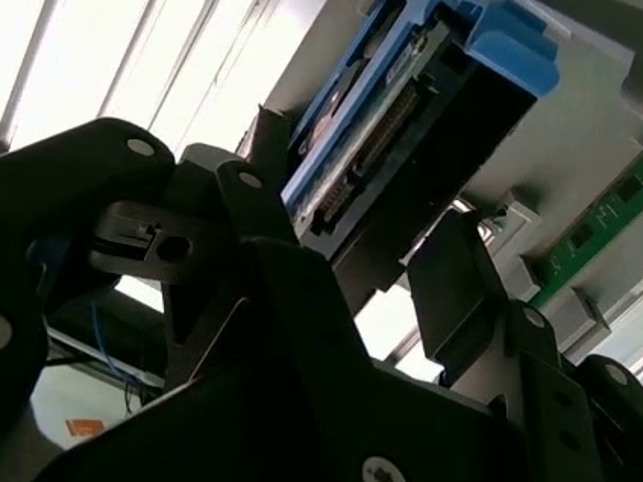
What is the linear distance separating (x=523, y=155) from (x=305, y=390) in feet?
0.746

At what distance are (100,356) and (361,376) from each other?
3.649 ft

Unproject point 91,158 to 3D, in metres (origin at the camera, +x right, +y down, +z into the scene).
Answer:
(-0.037, -0.013, 0.096)

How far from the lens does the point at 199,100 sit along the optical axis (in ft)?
0.892

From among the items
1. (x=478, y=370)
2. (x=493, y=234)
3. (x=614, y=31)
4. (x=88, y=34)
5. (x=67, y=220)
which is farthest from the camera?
(x=493, y=234)

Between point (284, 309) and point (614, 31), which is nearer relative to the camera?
point (284, 309)

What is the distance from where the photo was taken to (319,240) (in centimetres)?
13.2

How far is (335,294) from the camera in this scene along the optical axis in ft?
0.289

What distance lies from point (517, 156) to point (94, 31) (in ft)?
0.640

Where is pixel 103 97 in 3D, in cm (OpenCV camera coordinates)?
(-10.0, -6.6, 27.3)

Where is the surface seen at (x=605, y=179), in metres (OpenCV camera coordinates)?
(0.130, -0.028, 0.275)

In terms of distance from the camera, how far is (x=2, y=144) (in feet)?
0.951

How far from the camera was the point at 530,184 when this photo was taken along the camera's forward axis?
0.908 feet

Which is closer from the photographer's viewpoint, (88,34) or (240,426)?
(240,426)

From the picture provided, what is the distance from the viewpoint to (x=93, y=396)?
124.8 cm

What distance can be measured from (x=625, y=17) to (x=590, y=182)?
0.141 m

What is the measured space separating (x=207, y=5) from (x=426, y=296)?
0.559 ft

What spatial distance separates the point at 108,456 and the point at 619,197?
25.9cm

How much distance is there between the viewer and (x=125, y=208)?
0.326ft

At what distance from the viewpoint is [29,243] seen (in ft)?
0.255

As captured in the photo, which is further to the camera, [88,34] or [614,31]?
[88,34]

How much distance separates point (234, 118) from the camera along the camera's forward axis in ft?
0.904

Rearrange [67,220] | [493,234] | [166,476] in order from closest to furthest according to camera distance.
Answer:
[166,476] < [67,220] < [493,234]
